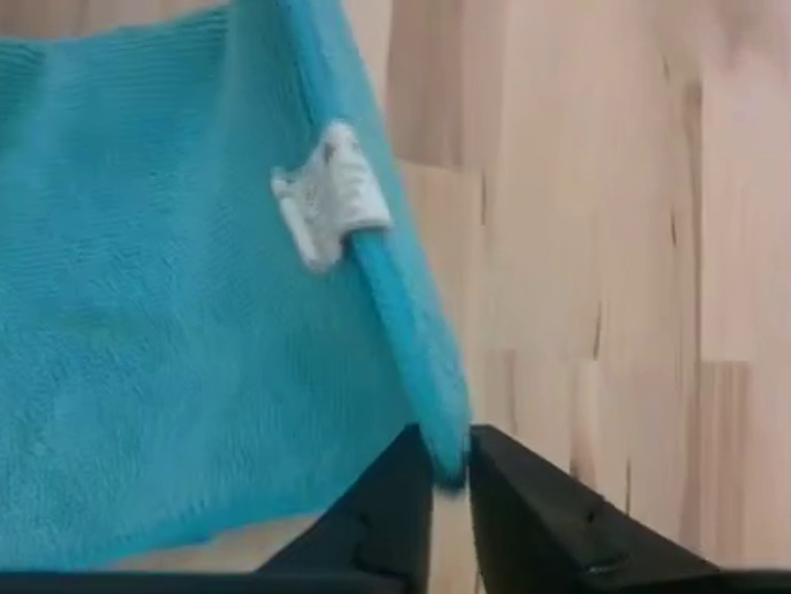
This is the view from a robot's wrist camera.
How far would the fingers have to move in a straight line to touch the blue cloth seen at (94, 388)? Roughly is fine.
Answer: 108 mm
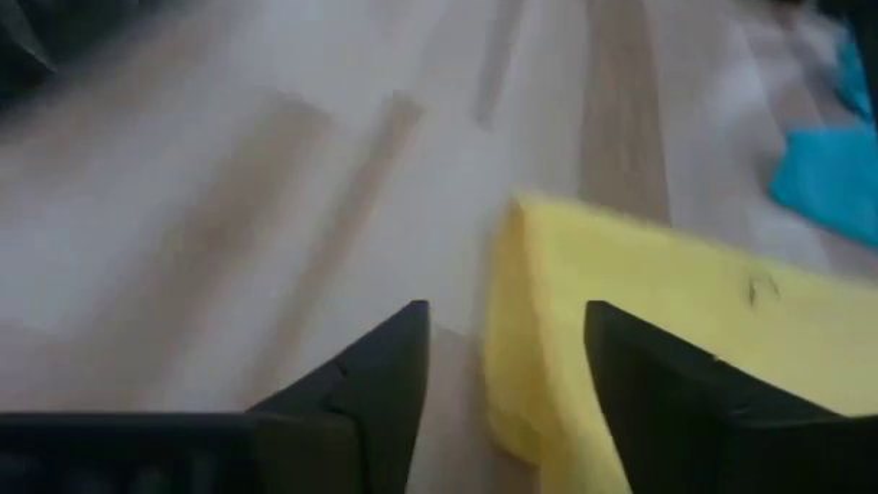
How far would the fingers have to move in a straight line to touch the yellow towel seen at (823, 334)? Roughly is fine.
Answer: 141 mm
